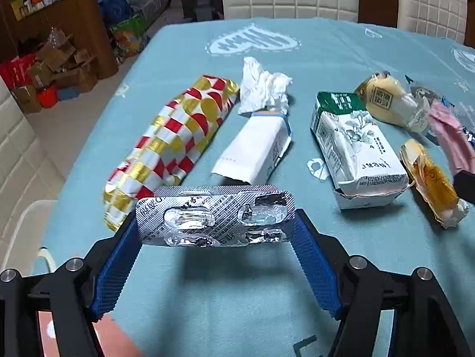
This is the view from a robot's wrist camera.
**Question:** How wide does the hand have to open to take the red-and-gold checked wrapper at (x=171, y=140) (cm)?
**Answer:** I'd estimate 5.1 centimeters.

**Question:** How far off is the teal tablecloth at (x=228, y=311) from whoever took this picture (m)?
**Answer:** About 0.131 meters.

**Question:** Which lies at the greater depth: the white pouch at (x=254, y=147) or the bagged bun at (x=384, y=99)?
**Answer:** The bagged bun sits farther back.

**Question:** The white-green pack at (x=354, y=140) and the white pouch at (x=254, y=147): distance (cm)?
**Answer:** The distance is about 8.1 centimeters.

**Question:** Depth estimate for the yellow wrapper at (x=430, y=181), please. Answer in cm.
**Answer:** Close to 15.4 centimeters.

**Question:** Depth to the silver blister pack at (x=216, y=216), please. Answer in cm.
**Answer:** About 10.9 centimeters.

